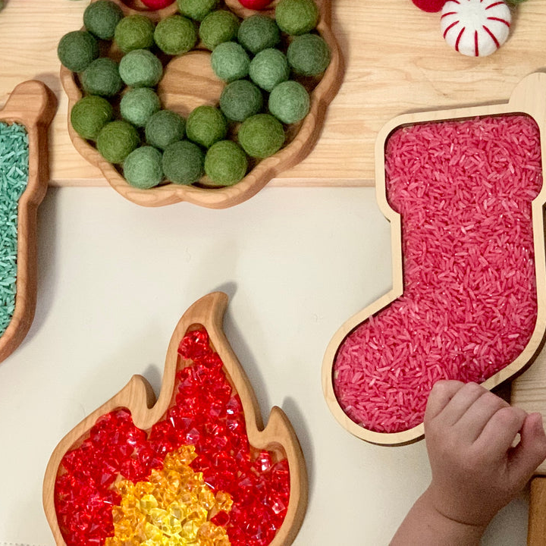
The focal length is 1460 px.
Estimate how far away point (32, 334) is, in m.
0.97
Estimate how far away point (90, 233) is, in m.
0.99
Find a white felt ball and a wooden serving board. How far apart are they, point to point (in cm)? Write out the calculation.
White felt ball: at (475, 21), depth ≈ 94.2 cm
Wooden serving board: at (363, 31), depth ≈ 98.5 cm
Offset in the image plane ≈ 7.2 cm
Depth offset = 98.5 - 94.2 = 4.3 cm
Straight-line distance = √(offset in the image plane² + depth offset²) = √(7.2² + 4.3²) = 8.4 cm
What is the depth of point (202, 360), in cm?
93.0
